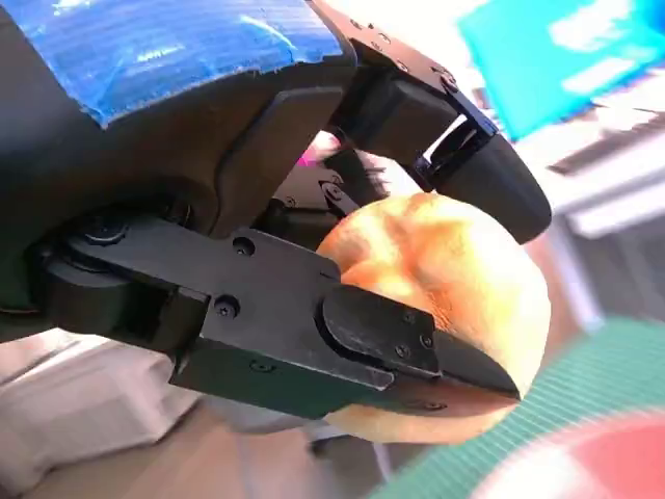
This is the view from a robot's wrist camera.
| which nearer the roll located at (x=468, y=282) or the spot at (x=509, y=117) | roll located at (x=468, y=282) |
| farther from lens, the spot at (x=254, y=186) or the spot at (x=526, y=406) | spot at (x=526, y=406) |
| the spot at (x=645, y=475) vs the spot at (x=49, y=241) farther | spot at (x=645, y=475) |
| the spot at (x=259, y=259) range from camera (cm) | 7.3 |
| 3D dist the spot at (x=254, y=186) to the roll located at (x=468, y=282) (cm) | 6.1 |
